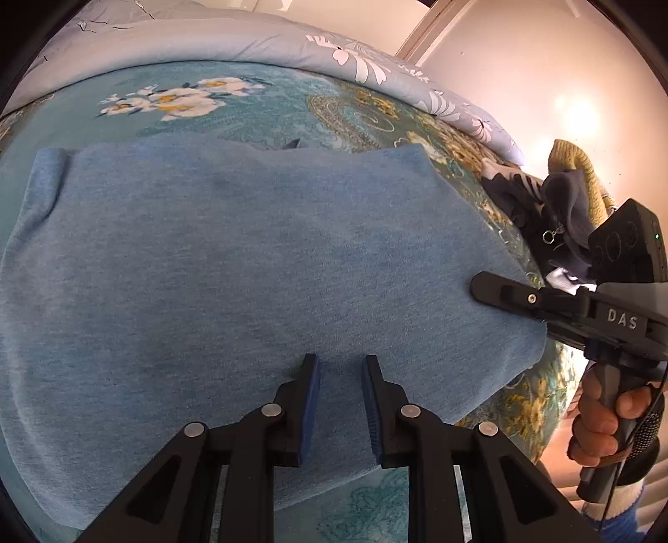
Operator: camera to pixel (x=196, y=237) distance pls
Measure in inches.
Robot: 4.3 in, roughly.
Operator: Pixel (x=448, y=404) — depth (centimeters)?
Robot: It's roughly 11.3 cm from the lens.
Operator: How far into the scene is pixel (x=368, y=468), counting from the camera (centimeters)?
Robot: About 9.5 cm from the camera.
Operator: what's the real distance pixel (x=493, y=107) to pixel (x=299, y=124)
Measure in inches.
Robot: Around 101.4 in.
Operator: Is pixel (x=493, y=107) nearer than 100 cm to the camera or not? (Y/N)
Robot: N
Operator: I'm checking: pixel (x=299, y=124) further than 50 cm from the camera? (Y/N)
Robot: N
